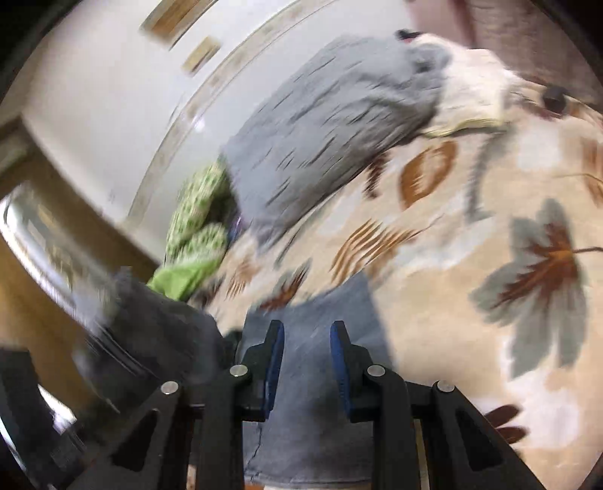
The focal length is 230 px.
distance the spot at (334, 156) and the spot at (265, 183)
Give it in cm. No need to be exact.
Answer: 17 centimeters
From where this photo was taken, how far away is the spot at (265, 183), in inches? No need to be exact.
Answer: 20 inches
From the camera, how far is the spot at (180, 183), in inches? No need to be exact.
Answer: 38 inches
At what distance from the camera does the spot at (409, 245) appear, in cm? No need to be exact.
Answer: 21 centimeters
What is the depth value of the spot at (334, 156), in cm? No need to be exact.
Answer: 43 centimeters
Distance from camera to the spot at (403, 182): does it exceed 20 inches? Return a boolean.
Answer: False
